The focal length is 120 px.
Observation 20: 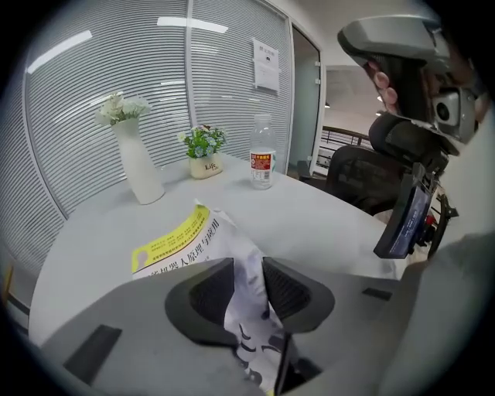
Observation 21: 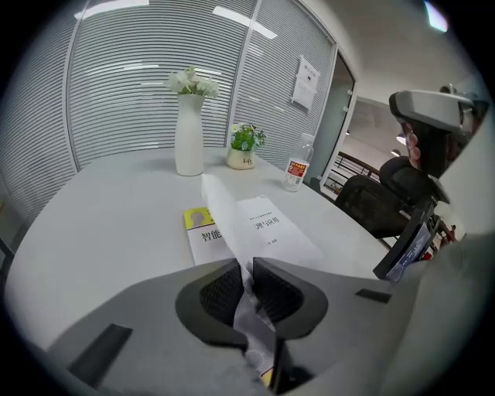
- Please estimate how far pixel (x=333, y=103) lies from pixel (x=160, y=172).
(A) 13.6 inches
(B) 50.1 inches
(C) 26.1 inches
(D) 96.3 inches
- D
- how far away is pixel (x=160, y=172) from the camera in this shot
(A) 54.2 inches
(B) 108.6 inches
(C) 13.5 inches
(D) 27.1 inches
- C
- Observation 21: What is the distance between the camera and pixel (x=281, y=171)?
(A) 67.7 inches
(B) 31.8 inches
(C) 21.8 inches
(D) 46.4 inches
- C
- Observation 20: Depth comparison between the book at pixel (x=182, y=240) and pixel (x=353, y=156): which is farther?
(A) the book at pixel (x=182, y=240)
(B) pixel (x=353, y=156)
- B
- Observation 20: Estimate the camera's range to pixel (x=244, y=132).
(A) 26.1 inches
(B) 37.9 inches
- B
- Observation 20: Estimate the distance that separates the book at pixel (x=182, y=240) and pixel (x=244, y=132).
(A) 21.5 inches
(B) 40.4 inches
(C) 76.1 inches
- B
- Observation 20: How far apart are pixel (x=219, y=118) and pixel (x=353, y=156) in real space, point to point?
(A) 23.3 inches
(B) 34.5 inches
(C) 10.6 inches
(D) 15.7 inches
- B
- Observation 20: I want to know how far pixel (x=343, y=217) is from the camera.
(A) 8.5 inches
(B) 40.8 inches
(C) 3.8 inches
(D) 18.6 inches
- A
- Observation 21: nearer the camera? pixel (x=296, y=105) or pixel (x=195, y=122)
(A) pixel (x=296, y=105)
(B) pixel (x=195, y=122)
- B
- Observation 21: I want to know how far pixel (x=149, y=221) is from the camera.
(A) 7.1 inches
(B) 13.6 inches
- A
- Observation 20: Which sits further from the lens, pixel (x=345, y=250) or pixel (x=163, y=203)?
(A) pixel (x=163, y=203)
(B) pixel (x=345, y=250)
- A
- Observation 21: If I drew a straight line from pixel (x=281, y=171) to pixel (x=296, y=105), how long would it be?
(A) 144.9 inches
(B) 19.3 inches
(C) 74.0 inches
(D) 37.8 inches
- D
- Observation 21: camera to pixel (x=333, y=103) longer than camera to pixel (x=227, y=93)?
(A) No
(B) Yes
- B
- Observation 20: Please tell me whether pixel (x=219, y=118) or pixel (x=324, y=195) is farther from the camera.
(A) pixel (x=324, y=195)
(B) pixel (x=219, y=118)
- B
